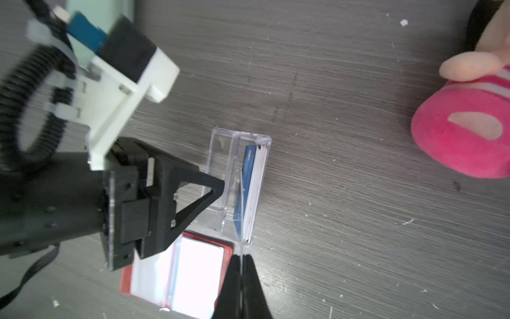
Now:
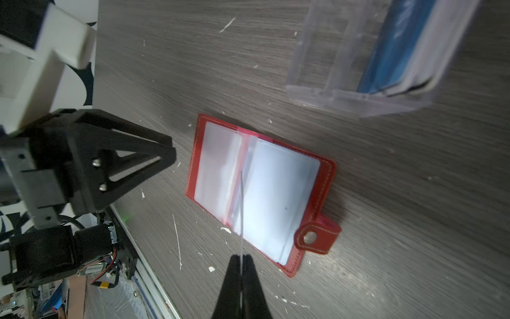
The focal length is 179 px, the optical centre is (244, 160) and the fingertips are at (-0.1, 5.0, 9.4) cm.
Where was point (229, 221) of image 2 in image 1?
[167, 302]
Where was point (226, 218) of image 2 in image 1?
[165, 300]
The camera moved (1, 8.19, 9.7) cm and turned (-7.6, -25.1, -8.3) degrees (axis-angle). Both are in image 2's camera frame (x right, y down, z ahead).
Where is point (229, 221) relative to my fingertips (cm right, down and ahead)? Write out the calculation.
Same point in image 1: (167, 302)
Lens distortion: small, but non-square pixels can throw off triangulation
Depth by eye ≈ 19.3 cm
Right of the camera ≈ -1.6 cm
Down from the camera ≈ 6.1 cm
Offset = (right, down, depth) - fingertips = (-1.6, 6.1, 19.3) - (-0.1, 5.0, 9.4) = (-1.5, 1.1, 9.9) cm
Would closing now pinch that exact spot? no
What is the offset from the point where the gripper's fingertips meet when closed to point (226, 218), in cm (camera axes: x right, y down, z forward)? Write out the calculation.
Same point in image 1: (165, 300)
Lens distortion: small, but non-square pixels can throw off triangulation
Depth by eye ≈ 19.6 cm
Right of the camera ≈ -2.0 cm
Down from the camera ≈ 5.8 cm
Offset = (right, down, depth) - fingertips = (-2.0, 5.8, 19.6) - (-0.1, 5.0, 9.4) = (-1.9, 0.8, 10.2) cm
Would closing now pinch that exact spot? no
